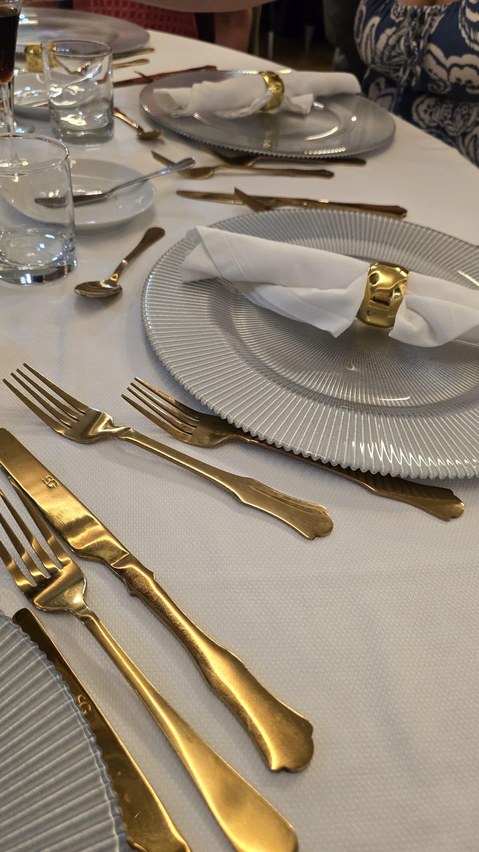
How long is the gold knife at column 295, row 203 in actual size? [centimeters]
Probably 24.2 centimeters.
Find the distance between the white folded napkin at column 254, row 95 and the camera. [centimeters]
The camera is 99.6 centimeters from the white folded napkin at column 254, row 95.
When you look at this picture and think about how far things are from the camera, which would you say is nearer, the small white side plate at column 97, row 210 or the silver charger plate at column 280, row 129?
The small white side plate sits closer.
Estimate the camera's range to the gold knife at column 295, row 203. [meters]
I'd estimate 0.884 meters.
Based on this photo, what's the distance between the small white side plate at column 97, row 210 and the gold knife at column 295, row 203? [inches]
roughly 8.3 inches
